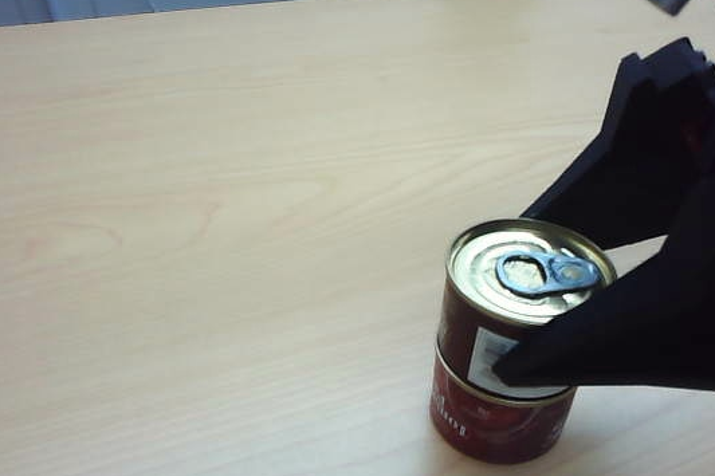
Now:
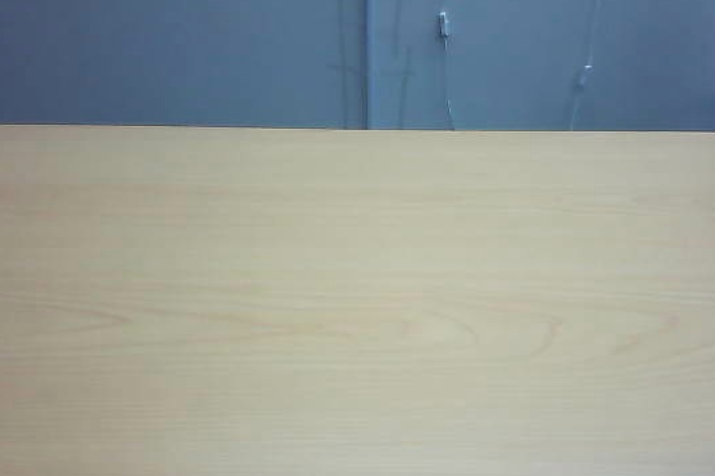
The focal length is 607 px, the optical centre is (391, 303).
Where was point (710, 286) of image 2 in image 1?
[371, 143]
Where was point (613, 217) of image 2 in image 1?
[282, 89]
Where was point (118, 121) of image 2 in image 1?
out of view
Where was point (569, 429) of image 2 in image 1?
[220, 313]
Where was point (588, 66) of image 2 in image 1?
out of view
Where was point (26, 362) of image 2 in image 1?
out of view
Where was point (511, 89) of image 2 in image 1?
out of view
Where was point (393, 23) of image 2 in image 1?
out of view
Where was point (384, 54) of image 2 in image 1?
out of view
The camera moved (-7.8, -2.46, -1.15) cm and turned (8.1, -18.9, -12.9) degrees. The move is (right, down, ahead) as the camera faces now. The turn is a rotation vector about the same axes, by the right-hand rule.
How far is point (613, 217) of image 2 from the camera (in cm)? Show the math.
Match in image 1: (282, 89)
Lens distortion: small
Corrected for the turn = (282, 89) rotated by (-8.1, 18.9, 12.9) degrees = (523, 184)
Parallax in x = 523 − 613 = -90 px
Pixels from centre = 523 − 391 = 132 px
Depth = (focal length × move right − pixels from centre × move ahead) / parallax = (607 × (-7.8) − 132 × (-1.15)) / (-90) = (-4734.6 − (-151.8)) / (-90) = -4582.8 / (-90) = 50.9 cm
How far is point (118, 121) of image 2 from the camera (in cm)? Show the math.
Match in image 1: out of view, so can't triangulate
Depth by eye ≈ 195.8 cm
